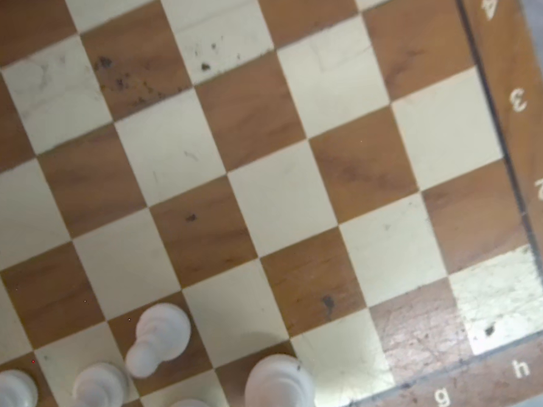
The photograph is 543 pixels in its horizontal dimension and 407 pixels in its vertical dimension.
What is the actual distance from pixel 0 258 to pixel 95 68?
0.062 m

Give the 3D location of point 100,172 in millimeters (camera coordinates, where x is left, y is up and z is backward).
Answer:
(51, 8, -124)

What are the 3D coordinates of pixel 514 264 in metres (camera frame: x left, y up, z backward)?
(-0.073, -0.017, -0.120)

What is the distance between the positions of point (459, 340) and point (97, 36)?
0.449 feet

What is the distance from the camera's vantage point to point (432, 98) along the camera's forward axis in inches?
4.60

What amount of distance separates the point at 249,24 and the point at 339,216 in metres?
0.058

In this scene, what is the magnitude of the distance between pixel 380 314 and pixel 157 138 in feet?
0.273

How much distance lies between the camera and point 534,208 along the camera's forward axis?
0.387ft

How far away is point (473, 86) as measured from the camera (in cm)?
11.6

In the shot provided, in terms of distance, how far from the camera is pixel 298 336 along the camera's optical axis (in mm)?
125

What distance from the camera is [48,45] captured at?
4.82 inches

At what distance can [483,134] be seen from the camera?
0.117 metres

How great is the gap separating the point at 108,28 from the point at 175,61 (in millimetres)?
21

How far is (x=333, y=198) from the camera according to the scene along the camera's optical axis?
121mm

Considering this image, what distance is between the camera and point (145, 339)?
0.111m

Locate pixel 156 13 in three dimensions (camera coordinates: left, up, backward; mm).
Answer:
(33, 50, -120)

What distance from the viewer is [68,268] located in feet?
0.418
